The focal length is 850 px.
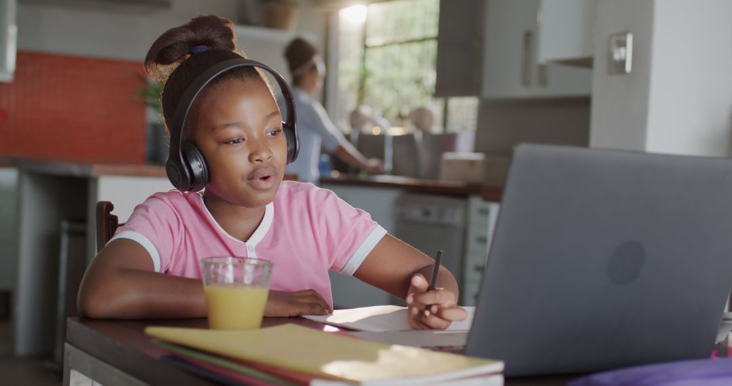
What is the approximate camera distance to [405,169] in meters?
5.70

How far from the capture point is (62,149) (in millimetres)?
6023

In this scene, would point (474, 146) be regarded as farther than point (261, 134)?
Yes

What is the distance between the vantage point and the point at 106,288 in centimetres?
106

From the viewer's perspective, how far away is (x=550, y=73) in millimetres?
4230

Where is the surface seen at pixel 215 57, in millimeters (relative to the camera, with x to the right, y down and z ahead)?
(-244, -220, 1372)

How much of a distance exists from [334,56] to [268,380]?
6.27 meters

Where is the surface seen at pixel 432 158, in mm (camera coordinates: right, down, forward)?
(435, -223, 5527)

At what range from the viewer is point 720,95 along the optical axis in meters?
2.82

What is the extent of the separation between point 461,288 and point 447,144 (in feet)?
4.95

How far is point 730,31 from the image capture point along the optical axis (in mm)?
2820

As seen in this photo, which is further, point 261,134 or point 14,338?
point 14,338

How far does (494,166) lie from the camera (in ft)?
15.1

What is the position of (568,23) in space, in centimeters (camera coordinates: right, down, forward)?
(73, -61, 306)

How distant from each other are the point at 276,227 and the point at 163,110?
291 mm

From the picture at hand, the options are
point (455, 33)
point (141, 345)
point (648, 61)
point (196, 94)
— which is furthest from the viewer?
point (455, 33)

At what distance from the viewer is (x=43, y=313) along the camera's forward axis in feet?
12.8

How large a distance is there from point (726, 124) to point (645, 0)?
53 centimetres

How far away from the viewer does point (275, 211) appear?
1.46 meters

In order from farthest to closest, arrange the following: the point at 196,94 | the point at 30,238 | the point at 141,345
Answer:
the point at 30,238 → the point at 196,94 → the point at 141,345

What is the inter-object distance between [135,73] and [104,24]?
398 millimetres

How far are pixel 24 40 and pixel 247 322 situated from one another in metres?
5.48

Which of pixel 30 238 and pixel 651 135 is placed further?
pixel 30 238
